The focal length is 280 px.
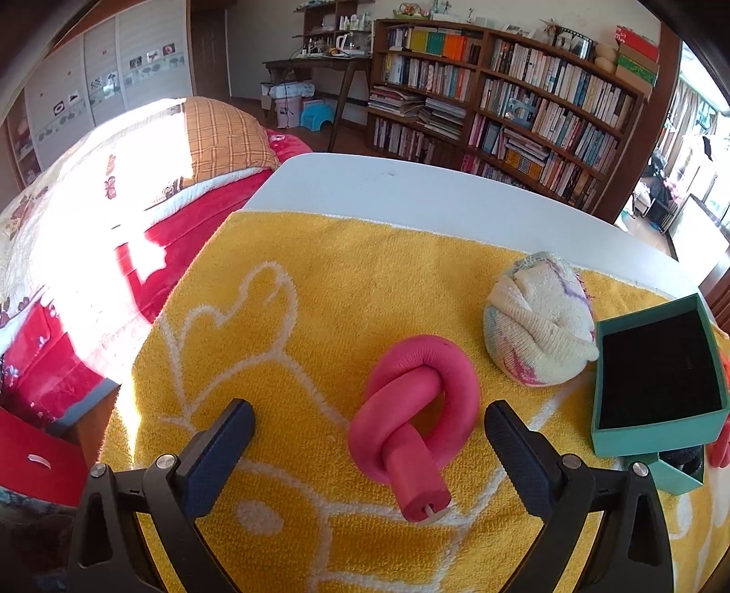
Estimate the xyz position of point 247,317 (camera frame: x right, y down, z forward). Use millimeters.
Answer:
(-65, -2, 139)

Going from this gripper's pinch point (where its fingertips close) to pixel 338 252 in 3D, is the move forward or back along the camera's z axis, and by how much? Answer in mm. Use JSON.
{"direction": "forward", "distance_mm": 44}

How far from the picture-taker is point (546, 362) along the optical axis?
10.8 centimetres

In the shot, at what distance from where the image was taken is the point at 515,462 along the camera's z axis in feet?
0.255

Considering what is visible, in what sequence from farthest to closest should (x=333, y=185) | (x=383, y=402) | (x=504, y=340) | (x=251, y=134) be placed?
1. (x=251, y=134)
2. (x=333, y=185)
3. (x=504, y=340)
4. (x=383, y=402)

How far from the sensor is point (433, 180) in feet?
0.884

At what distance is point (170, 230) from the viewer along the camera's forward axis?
2.060 feet

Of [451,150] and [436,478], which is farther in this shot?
[451,150]

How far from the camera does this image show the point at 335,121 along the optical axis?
1607mm

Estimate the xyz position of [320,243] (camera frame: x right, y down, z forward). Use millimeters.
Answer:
(-32, -51, 179)

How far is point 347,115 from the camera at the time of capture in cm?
199.2

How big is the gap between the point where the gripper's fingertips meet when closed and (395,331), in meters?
0.035

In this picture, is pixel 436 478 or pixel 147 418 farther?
pixel 147 418

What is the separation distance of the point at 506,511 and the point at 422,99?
1.936 m

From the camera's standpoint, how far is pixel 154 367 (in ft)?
0.376

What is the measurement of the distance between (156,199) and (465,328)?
84.6 cm

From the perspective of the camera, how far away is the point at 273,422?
0.109 m

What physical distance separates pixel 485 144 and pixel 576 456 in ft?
5.492

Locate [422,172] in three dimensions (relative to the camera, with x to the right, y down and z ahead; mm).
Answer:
(60, -168, 281)

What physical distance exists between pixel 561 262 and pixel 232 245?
0.664 ft

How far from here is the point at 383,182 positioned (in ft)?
0.836

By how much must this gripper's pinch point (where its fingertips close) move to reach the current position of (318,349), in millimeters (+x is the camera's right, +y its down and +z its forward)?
(-24, -21, 1)

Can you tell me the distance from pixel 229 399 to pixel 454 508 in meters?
0.107

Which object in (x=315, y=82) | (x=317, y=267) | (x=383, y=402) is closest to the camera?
(x=383, y=402)

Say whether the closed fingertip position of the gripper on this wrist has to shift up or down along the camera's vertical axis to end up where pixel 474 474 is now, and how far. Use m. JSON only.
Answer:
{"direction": "down", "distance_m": 0.030}

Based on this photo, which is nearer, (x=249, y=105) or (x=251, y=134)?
(x=251, y=134)

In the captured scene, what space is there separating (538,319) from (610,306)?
144mm
